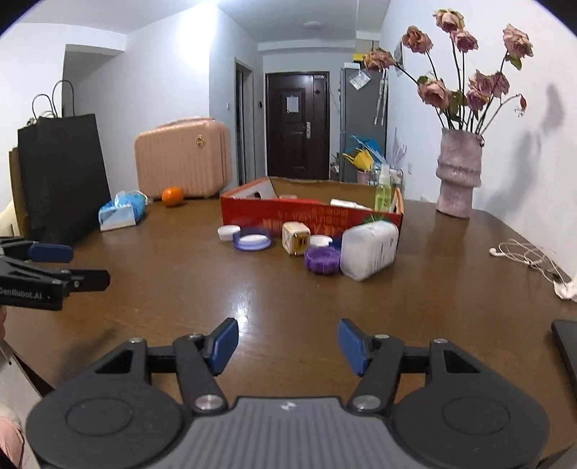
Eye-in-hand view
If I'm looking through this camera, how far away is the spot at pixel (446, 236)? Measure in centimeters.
49.4 cm
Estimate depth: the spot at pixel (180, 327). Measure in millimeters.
266 mm
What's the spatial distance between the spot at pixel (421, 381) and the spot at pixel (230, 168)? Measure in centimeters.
79.7 cm
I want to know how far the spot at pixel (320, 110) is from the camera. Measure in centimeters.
428.2 cm
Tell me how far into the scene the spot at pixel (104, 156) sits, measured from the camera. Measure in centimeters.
292.2 cm
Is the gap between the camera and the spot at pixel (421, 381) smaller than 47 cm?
yes
